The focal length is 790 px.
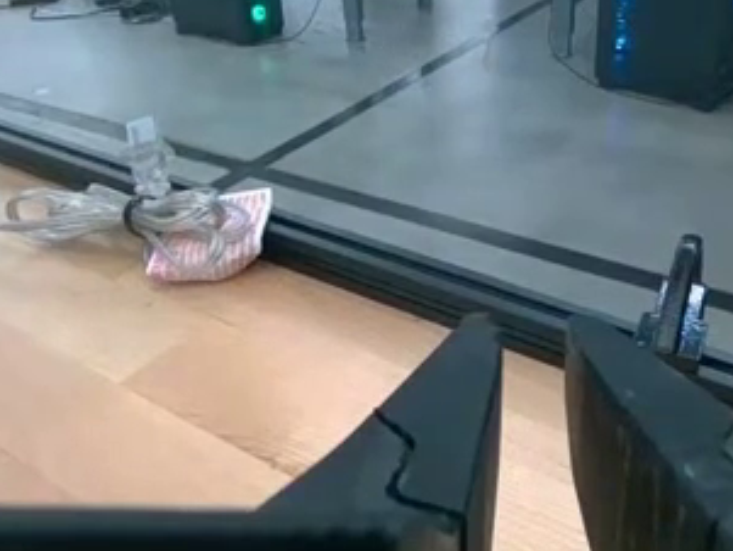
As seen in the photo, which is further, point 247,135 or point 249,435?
point 247,135

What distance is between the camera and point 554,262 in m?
1.691

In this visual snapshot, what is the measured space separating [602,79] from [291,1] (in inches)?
63.19

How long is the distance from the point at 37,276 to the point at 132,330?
0.082m

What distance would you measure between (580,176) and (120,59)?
73.03 inches

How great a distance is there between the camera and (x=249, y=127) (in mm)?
2407

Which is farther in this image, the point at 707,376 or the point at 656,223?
the point at 656,223

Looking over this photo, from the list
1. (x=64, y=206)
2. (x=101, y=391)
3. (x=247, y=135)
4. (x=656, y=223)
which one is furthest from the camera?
(x=247, y=135)

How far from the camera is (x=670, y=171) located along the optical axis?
6.493ft

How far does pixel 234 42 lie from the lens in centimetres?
322.3

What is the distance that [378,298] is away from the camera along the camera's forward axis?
384 millimetres

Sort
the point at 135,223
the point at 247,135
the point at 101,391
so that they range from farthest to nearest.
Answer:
the point at 247,135 → the point at 135,223 → the point at 101,391

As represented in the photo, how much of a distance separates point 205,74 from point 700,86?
165.9cm

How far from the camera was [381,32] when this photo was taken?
10.079 ft

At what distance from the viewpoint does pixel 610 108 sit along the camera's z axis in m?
2.329

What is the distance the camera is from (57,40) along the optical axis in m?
3.252

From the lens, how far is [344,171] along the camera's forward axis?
2134 millimetres

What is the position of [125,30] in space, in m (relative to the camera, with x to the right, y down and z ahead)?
(-0.969, -0.998, 3.308)

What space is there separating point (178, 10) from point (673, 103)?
2043 mm

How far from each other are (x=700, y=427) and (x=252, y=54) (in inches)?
119.55

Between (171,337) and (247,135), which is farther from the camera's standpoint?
(247,135)

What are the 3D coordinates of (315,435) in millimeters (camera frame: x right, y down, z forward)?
(-19, 62, 316)

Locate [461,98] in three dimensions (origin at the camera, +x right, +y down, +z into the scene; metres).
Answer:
(0.303, -0.559, 2.470)
